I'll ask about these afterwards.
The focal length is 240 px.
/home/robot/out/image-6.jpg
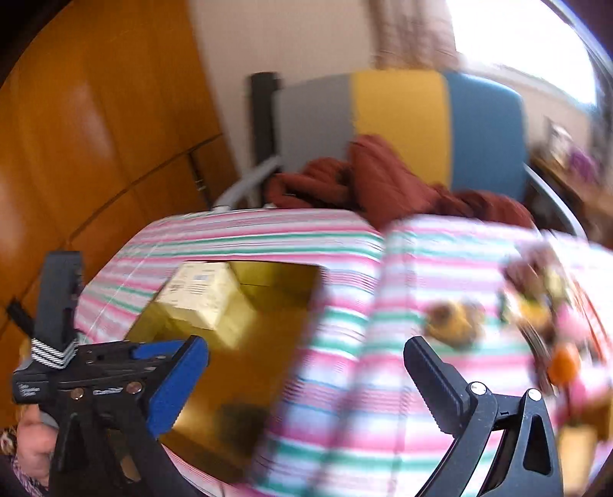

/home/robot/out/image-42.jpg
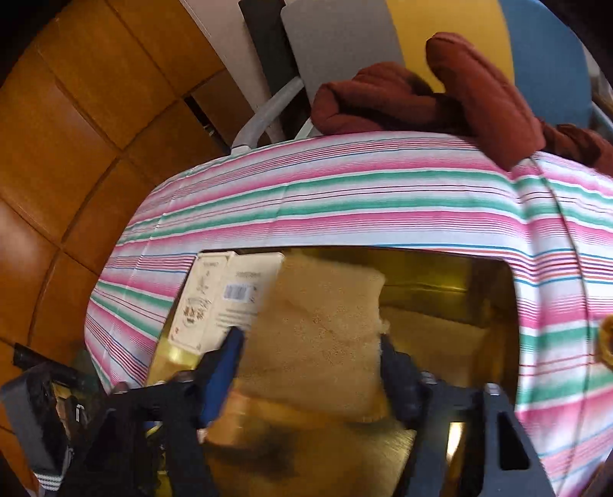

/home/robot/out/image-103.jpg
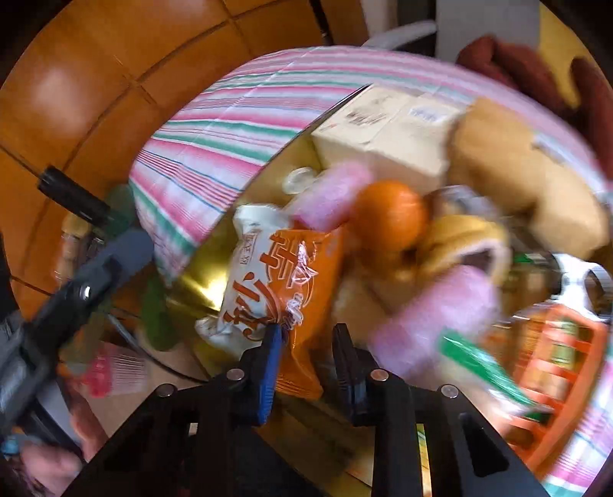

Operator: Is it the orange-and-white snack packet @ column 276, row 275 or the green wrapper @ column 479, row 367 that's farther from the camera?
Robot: The orange-and-white snack packet
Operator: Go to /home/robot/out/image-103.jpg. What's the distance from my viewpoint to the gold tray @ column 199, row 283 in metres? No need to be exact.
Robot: 0.16 m
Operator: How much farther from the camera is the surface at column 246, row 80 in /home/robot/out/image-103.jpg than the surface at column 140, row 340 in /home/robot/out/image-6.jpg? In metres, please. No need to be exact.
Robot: 0.08 m
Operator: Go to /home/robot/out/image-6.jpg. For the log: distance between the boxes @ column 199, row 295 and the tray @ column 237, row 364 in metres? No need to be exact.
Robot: 0.11 m
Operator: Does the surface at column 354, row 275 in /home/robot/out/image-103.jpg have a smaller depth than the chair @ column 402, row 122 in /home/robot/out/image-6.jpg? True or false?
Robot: True
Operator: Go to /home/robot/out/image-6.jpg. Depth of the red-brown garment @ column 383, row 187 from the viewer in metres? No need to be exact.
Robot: 0.42 m
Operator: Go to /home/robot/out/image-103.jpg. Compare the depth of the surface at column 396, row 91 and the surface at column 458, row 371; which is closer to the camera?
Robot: The surface at column 458, row 371
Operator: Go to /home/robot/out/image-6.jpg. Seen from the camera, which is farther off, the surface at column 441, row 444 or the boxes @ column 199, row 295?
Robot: The boxes @ column 199, row 295
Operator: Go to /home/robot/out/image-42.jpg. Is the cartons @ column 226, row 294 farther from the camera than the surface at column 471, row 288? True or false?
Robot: True
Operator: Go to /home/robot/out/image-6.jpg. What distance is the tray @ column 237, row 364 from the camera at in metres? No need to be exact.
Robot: 0.28 m
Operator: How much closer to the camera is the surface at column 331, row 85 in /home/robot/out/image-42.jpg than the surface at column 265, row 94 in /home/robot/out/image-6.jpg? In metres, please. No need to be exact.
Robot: 0.67 m
